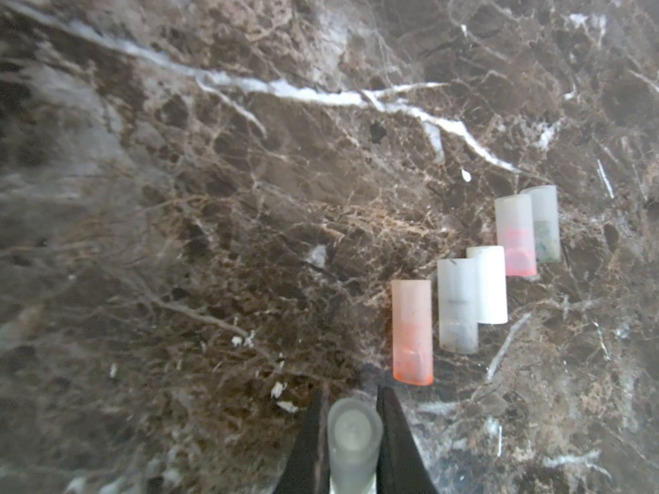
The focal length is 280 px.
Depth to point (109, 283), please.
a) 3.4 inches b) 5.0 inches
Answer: a
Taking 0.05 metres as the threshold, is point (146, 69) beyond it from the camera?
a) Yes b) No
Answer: a
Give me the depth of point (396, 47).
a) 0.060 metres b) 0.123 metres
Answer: b
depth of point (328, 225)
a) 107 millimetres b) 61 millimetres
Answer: a
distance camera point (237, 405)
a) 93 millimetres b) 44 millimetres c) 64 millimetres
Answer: a
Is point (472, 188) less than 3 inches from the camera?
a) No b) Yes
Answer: a
